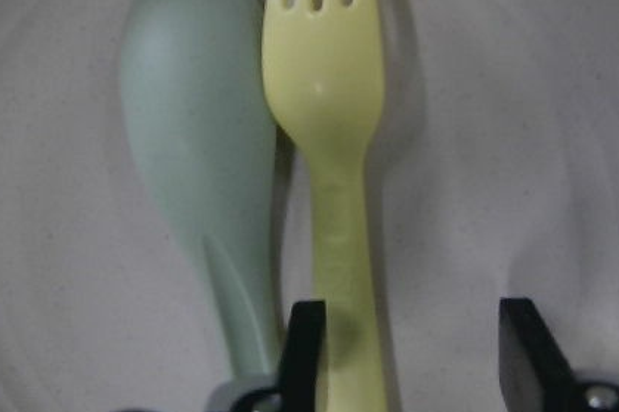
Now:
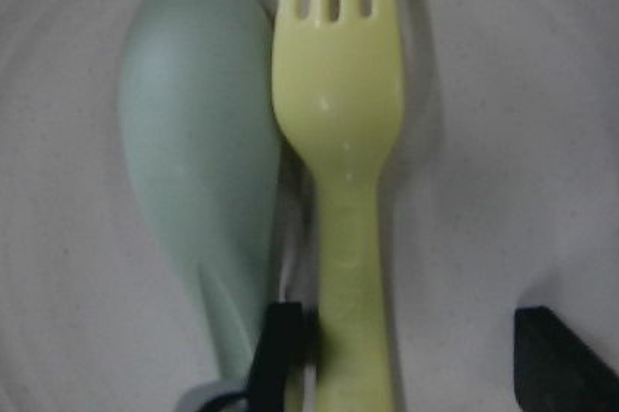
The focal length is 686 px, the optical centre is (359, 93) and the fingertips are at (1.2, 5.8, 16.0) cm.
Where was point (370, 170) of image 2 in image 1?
[356, 150]
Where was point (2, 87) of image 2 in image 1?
out of view
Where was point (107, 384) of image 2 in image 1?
[93, 363]
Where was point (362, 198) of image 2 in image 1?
[350, 177]
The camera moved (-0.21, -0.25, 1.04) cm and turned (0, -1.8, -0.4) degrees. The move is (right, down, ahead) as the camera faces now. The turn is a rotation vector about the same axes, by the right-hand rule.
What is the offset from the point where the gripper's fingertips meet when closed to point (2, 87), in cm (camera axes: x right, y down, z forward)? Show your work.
Match in image 1: out of view, so can't triangulate
Depth by eye ≈ 15.4 cm
Right of the camera = (x − centre x) × depth ÷ focal length = (2 − 359) × 15.4 ÷ 686 = -8.0 cm
Down from the camera = (y − centre y) × depth ÷ focal length = (87 − 93) × 15.4 ÷ 686 = -0.1 cm
From the fingertips = (right, down, depth) − fingertips = (-8.0, -0.1, 15.4) − (1.2, 5.8, 16.0) = (-9.2, -5.9, -0.6) cm
If I closed now, would that point be between the fingertips? no
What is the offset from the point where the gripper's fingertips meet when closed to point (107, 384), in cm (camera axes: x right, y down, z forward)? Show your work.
Match in image 1: (93, 363)
Lens distortion: small
Corrected for the turn = (93, 363) rotated by (0, 1.8, 0.4) degrees = (116, 358)
Parallax in y = 358 − 384 = -26 px
Pixels from centre = 358 − 93 = 265 px
Depth = (focal length × move down − pixels from centre × move ahead) ÷ parallax = (686 × (-0.25) − 265 × 1.04) ÷ (-26) = (-171.5 − 275.6) ÷ (-26) = -447.1 ÷ (-26) = 17.2 cm
Right of the camera = (x − centre x) × depth ÷ focal length = (107 − 359) × 17.2 ÷ 686 = -6.3 cm
Down from the camera = (y − centre y) × depth ÷ focal length = (384 − 93) × 17.2 ÷ 686 = 7.3 cm
From the fingertips = (right, down, depth) − fingertips = (-6.3, 7.3, 17.2) − (1.2, 5.8, 16.0) = (-7.5, 1.5, 1.2) cm
If I closed now, would that point be between the fingertips? no
